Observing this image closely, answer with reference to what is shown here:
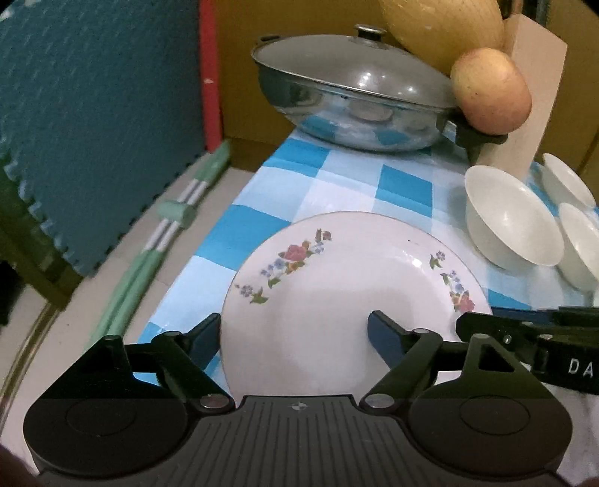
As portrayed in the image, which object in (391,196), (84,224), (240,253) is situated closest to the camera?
(240,253)

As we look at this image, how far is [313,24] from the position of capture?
0.354m

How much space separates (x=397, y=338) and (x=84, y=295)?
63.0 centimetres

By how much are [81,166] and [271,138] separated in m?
0.407

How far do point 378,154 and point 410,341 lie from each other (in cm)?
22.9

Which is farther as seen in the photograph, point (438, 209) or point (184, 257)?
point (184, 257)

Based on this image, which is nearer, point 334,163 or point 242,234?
point 242,234

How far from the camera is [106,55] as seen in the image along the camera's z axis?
0.298m

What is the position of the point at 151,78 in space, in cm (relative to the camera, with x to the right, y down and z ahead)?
(-30.5, -36.4, 43.4)

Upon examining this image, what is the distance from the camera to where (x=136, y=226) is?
59.5 cm

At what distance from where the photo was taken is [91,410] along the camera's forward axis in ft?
0.154

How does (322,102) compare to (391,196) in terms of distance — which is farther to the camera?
(391,196)

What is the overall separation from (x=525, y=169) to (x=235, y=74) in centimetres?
54.7

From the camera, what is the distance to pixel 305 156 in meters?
0.269

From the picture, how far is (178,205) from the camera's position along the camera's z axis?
572mm

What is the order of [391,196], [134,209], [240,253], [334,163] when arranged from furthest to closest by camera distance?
[134,209]
[334,163]
[391,196]
[240,253]

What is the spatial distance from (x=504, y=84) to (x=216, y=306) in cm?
27.7

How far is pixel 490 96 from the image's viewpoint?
160 mm

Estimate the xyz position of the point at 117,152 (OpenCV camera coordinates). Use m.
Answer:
(-0.366, -0.206, 0.449)

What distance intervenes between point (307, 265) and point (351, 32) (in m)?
0.411

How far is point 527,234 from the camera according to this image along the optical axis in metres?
0.208

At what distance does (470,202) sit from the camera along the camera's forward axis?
184mm

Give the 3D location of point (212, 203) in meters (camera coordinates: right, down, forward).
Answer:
(-0.208, -0.124, 0.643)
